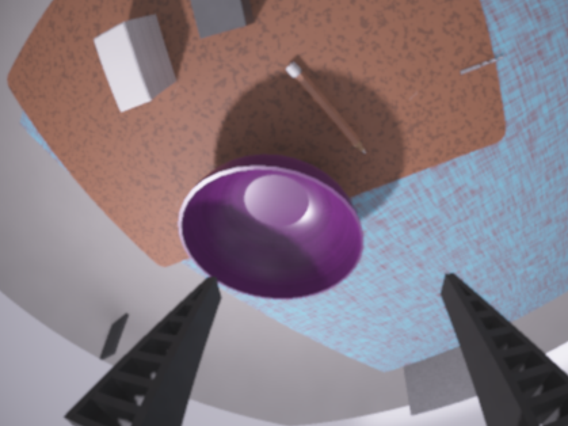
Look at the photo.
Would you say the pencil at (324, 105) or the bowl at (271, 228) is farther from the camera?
bowl
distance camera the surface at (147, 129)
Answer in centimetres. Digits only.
32.5
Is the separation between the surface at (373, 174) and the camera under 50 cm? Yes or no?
yes
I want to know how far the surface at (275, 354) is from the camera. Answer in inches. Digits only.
92.5
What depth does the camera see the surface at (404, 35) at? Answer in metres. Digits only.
0.231
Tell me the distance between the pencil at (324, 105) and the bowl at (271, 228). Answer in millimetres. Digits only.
183
